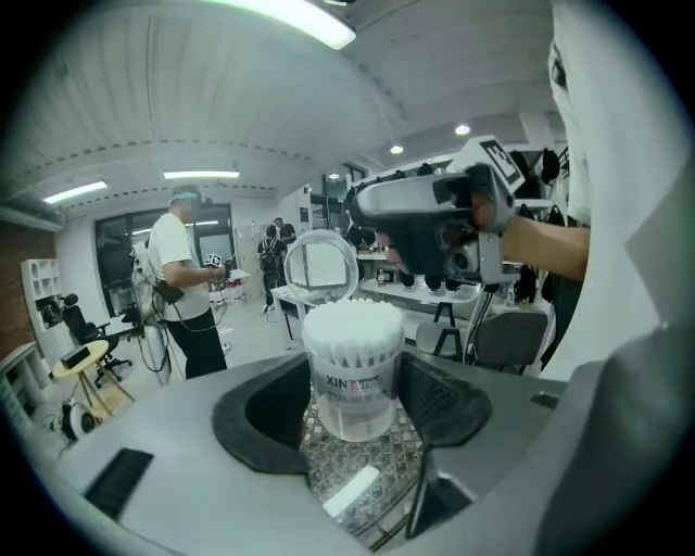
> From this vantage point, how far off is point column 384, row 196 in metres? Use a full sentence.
The image puts point column 384, row 196 at a depth of 0.12 m.
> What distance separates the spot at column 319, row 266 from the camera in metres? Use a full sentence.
From where the picture was taken, the spot at column 319, row 266 is about 1.44 m away.
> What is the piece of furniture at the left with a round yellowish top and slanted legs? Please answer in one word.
Stool
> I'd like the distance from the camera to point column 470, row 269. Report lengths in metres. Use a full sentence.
The camera sees point column 470, row 269 at a depth of 0.15 m.
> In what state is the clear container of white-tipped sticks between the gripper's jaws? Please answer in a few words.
Upright and full
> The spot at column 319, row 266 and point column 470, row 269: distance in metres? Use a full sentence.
As the crow flies, the spot at column 319, row 266 to point column 470, row 269 is 1.36 m.
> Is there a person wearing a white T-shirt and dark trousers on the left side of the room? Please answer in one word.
Yes
